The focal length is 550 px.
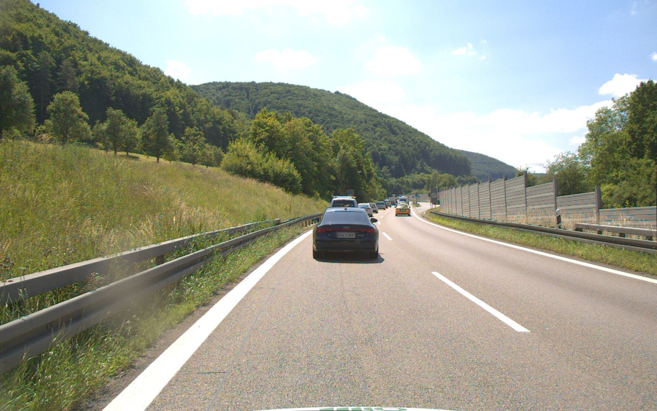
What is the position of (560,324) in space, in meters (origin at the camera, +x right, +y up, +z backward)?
(2.96, -1.52, -7.22)

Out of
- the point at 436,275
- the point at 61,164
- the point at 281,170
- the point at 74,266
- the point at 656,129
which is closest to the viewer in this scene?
the point at 74,266

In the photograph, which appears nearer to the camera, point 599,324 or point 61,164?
point 599,324

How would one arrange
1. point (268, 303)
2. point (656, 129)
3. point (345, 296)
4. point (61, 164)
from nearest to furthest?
point (268, 303), point (345, 296), point (61, 164), point (656, 129)

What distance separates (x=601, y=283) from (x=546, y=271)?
194 centimetres

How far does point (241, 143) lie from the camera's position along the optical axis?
76167 millimetres

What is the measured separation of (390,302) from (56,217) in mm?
7328

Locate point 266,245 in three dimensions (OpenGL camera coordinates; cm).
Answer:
(-202, -124, -1653)

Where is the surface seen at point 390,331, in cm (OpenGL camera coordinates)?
(69, -149, -673)

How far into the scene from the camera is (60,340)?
173 inches

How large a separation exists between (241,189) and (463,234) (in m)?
23.7

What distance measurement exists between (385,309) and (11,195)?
8729 millimetres

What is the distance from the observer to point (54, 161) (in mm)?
18054

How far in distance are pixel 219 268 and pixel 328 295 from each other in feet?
7.50

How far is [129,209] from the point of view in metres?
17.0

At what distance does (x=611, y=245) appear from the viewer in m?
15.4

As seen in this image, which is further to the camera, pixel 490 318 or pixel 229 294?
pixel 229 294

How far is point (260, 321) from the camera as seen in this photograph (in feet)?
23.8

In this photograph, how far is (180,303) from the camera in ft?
26.6

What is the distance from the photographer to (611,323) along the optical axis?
24.2ft

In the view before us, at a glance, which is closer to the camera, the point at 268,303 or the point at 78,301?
the point at 78,301

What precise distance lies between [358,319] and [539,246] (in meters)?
14.4

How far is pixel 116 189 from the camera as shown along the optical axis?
662 inches
